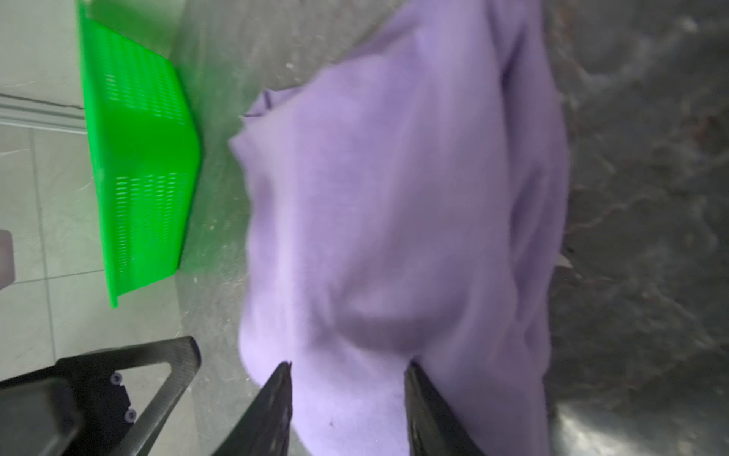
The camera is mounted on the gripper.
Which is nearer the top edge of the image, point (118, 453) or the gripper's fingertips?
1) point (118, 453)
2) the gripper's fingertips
2

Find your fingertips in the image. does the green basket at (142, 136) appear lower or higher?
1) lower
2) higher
2

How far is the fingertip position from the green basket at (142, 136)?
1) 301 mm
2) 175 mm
1

